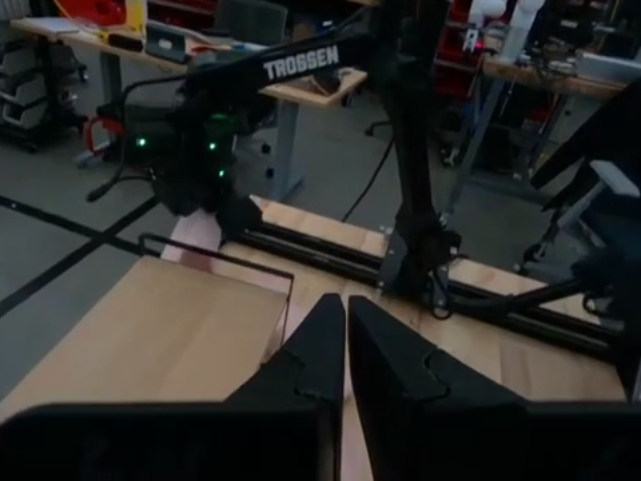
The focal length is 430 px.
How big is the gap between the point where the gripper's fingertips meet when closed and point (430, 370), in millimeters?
44

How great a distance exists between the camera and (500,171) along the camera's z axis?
3.025 m

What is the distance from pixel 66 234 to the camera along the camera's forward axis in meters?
2.108

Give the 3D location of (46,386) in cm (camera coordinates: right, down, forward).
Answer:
(-26.0, 13.8, 39.5)

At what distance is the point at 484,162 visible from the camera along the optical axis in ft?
10.105

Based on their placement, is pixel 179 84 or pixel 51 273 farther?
pixel 51 273

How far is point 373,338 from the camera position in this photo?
8.1 centimetres

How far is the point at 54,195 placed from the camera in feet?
7.771

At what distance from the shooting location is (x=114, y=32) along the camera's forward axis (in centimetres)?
245.9

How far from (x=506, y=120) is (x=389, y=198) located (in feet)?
3.975

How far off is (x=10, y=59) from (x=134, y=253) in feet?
5.724

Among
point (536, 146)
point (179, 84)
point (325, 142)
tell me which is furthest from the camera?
point (325, 142)

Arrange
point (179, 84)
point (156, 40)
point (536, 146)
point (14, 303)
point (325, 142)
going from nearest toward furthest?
point (179, 84), point (14, 303), point (156, 40), point (536, 146), point (325, 142)

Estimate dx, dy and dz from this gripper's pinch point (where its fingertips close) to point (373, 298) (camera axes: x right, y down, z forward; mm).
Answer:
(87, 85, 673)

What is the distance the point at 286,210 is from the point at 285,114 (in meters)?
1.624

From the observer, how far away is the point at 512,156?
117.38 inches

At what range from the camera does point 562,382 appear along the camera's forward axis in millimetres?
693

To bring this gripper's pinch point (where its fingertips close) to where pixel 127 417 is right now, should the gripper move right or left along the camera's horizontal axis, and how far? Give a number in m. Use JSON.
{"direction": "left", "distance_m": 0.022}

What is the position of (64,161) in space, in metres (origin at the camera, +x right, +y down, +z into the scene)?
(-1.644, -0.510, 2.707)

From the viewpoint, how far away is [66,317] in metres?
1.677

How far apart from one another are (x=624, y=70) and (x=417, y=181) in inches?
89.40

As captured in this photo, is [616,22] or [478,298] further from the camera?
[616,22]

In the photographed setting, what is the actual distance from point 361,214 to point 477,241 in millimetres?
727

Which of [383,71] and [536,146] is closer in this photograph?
[383,71]

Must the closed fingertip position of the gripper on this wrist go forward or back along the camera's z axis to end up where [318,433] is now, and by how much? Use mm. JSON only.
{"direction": "back", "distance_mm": 73}

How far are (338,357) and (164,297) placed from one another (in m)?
0.476

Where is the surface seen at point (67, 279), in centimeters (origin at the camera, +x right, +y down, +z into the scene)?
(-111.6, 17.4, 185.4)
